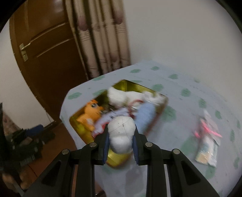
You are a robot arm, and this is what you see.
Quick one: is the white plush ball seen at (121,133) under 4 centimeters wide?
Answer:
Yes
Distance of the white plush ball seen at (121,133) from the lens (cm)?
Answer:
Roughly 9.6 centimeters from the viewpoint.
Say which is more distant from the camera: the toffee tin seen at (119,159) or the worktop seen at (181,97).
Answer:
Farther: the worktop
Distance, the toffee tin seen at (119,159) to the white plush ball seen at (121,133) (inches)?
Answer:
Somewhere around 5.8 inches.
